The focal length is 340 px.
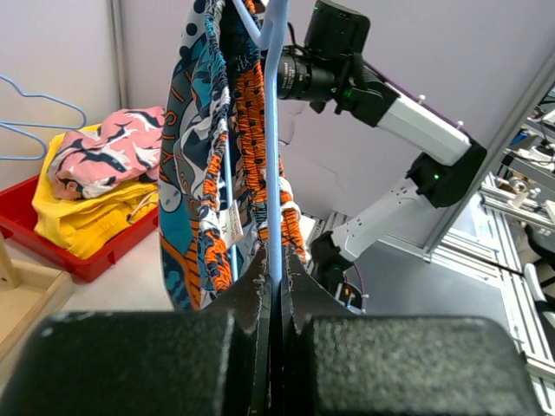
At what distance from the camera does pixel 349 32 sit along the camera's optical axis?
410mm

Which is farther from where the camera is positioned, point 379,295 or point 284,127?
point 284,127

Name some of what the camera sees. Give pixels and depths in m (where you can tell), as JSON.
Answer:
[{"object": "shorts", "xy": [195, 173]}, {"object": "hanger wire", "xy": [274, 130]}, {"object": "red bin", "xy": [52, 251], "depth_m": 0.625}]

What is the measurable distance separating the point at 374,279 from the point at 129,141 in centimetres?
67.3

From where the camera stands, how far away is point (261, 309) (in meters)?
0.079

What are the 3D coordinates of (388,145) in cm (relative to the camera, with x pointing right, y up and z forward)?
(27.3, 15.5, 86.7)

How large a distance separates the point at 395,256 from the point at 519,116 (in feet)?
1.424

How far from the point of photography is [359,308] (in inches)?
29.89

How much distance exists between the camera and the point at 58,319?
0.112ft

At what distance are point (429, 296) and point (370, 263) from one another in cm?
16.1

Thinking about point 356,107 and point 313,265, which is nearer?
point 356,107

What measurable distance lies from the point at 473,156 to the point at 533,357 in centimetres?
53.2

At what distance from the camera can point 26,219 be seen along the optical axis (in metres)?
0.728

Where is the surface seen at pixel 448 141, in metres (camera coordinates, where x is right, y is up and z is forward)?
(0.259, 0.099, 0.522)

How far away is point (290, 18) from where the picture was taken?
75.6cm

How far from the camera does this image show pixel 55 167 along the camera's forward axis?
0.707 metres

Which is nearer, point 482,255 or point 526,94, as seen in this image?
point 526,94

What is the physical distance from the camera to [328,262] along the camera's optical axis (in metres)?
0.686
